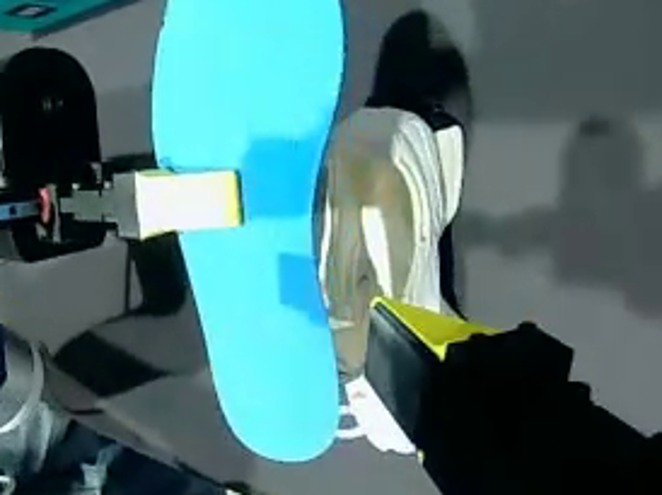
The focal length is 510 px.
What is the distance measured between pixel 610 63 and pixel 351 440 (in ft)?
1.347

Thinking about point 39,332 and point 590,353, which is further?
point 39,332

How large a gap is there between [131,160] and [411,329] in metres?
0.532

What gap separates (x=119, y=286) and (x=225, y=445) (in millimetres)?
246

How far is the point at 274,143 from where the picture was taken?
19.1cm

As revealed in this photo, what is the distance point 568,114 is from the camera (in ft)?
1.177

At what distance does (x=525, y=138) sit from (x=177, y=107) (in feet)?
0.926

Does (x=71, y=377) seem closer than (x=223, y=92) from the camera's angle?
No

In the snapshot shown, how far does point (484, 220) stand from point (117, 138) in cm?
42.8

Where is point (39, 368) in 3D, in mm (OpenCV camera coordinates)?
(-241, 118, 387)

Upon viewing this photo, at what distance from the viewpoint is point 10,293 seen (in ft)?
2.503

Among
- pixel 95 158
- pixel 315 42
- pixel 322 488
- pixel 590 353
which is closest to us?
pixel 315 42

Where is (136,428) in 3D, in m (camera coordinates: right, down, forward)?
(-0.254, 0.270, 0.665)

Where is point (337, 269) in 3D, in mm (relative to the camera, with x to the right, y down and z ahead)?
(5, 16, 384)

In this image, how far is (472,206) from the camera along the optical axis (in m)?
0.410

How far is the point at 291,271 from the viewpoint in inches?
7.93

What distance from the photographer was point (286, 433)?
0.228m

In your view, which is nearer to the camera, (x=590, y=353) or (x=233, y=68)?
(x=233, y=68)

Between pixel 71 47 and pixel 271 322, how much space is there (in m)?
0.560

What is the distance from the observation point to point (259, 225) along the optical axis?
0.653 ft

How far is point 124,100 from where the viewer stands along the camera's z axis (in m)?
0.546

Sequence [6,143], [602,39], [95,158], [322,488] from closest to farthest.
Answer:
[6,143]
[95,158]
[602,39]
[322,488]

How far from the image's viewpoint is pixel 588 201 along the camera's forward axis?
1.205 feet
